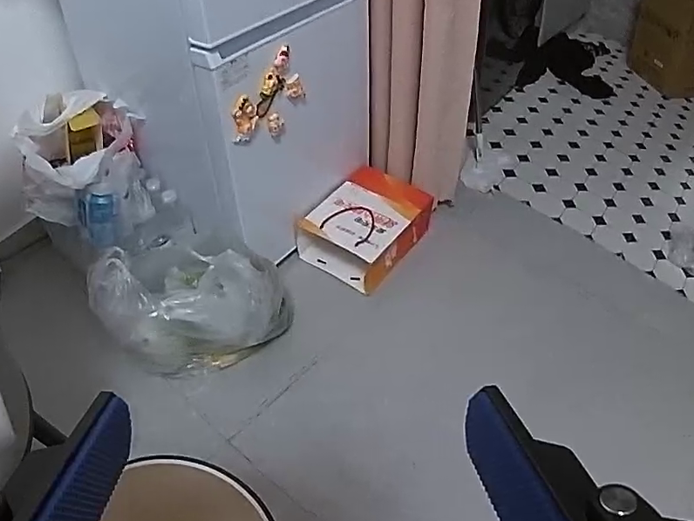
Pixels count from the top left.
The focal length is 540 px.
Input: From this view, does the orange box near (x=375, y=217) appear wider than 170 millimeters? Write 1 for yes and 0 for no.
Output: 1
Input: When the round waste bin near (x=162, y=493) is moved to the orange box near (x=375, y=217), does it go right or left in the photo?
Output: right
Input: Quick one: is the orange box near (x=375, y=217) closer to the lens than the round waste bin near (x=162, y=493), or farther?
Output: farther
Input: is the orange box near (x=375, y=217) down or up from the round waste bin near (x=162, y=493) in the frame
Output: up
